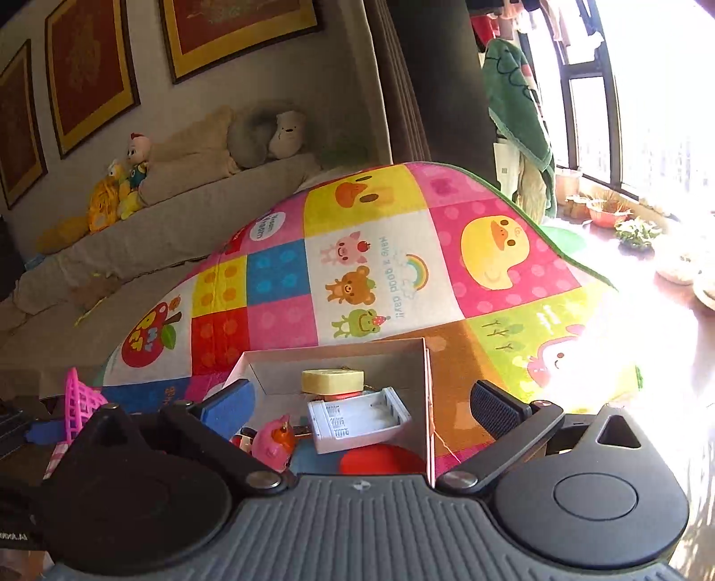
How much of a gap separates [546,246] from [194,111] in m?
1.436

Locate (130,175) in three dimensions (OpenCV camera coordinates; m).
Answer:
(-1.098, -0.600, 1.223)

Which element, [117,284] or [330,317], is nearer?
[330,317]

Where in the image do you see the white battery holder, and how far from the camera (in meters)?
(357,420), 0.247 meters

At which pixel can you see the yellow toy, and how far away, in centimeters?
(333, 380), 27.2 centimeters

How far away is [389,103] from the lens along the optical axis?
0.685 meters

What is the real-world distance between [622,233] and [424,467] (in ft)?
6.852

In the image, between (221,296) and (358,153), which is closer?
(221,296)

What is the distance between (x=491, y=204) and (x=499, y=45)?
111.7 cm

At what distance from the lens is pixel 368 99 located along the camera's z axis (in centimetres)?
70.5

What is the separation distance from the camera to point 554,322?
1.269 feet

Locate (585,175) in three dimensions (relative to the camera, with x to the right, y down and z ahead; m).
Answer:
(1.957, -1.105, 2.276)

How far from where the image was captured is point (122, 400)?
0.410m

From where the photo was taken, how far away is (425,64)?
77.9 centimetres

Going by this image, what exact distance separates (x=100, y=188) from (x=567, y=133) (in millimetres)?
3589

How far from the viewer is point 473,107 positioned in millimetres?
894

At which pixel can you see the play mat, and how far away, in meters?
(393, 267), 0.482 meters

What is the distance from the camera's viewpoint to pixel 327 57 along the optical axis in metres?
1.053

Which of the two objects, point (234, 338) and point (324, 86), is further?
point (324, 86)

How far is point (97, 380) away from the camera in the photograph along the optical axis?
0.445 meters

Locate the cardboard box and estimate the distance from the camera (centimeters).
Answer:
(335, 357), 33.1 centimeters

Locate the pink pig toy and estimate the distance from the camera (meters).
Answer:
(272, 439), 0.246 meters
